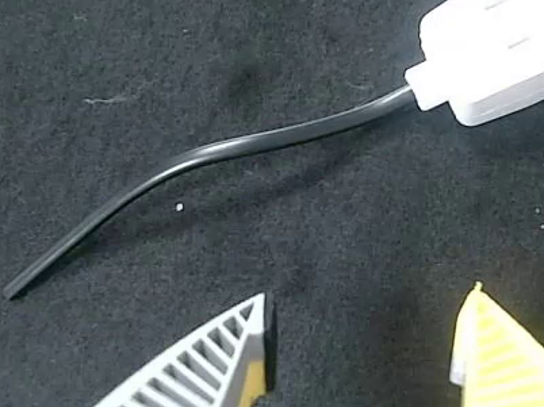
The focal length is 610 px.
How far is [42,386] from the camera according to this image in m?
0.176

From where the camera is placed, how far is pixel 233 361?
0.350 ft

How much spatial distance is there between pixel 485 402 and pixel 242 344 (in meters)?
0.043

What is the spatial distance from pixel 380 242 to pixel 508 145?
0.042 m

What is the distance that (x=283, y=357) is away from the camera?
0.158 m

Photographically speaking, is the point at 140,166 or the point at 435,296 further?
the point at 140,166

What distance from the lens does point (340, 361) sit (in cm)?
15.4

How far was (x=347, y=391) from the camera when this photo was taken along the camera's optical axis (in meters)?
0.151

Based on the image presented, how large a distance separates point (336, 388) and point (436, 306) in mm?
32

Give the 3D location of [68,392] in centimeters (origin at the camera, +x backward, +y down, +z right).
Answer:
(-17.3, 5.2, -5.6)

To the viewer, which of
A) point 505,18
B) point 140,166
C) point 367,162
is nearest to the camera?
point 505,18

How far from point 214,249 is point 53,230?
53mm

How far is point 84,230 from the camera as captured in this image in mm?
184

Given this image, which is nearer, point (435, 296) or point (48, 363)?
point (435, 296)

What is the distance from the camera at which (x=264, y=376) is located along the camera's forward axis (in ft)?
0.389

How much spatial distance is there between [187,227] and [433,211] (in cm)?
6.9

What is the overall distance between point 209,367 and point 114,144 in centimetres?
10.6

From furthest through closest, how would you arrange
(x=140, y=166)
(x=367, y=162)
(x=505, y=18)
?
(x=140, y=166)
(x=367, y=162)
(x=505, y=18)

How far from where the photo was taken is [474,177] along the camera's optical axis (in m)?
0.158

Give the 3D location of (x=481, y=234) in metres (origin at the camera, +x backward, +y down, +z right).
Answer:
(-0.153, 0.008, 0.053)

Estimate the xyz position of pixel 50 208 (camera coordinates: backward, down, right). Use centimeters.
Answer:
(-19.2, 0.2, -6.8)

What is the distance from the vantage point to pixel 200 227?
0.176 meters

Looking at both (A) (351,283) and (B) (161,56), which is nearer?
(A) (351,283)
